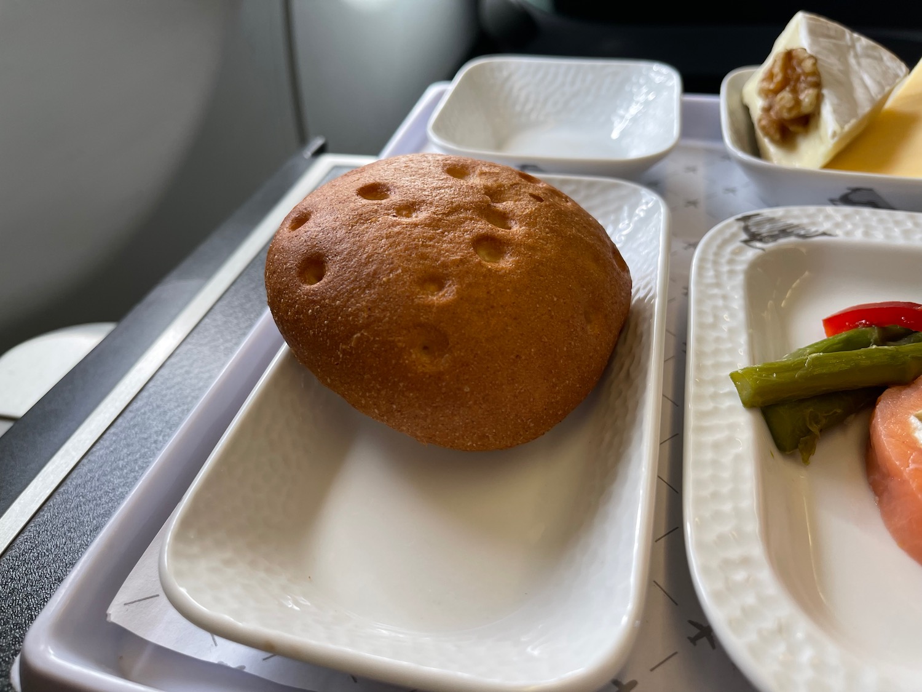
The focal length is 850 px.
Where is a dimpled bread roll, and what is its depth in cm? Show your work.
Position in the image: (448, 298)
Opposite edges: (268, 256), (617, 337)
Span in pixels = √((617 − 268)² + (337 − 256)²) = 358 px
Real span ≈ 8.5 cm
Depth = focal length × real span ÷ span in pixels = 850 × 8.5 ÷ 358 = 20.2 cm
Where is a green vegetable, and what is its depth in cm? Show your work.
Position in the image: (854, 341)
Opposite edges: (785, 356), (921, 332)
Span in pixels = √((921 − 785)² + (356 − 332)²) = 138 px
Real span ≈ 3.5 cm
Depth = focal length × real span ÷ span in pixels = 850 × 3.5 ÷ 138 = 21.6 cm
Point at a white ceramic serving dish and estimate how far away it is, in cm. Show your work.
Position in the image: (560, 114)
Opposite edges: (433, 112), (678, 114)
Span in pixels = √((678 − 433)² + (114 − 112)²) = 245 px
Real span ≈ 9.9 cm
Depth = focal length × real span ÷ span in pixels = 850 × 9.9 ÷ 245 = 34.3 cm
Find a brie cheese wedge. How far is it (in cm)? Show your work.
Position in the image: (838, 91)
Opposite edges: (783, 163), (860, 36)
Span in pixels = √((860 − 783)² + (163 − 36)²) = 149 px
Real span ≈ 5.0 cm
Depth = focal length × real span ÷ span in pixels = 850 × 5.0 ÷ 149 = 28.5 cm
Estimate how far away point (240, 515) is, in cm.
19.3
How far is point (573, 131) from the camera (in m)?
0.35
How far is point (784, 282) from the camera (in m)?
0.25
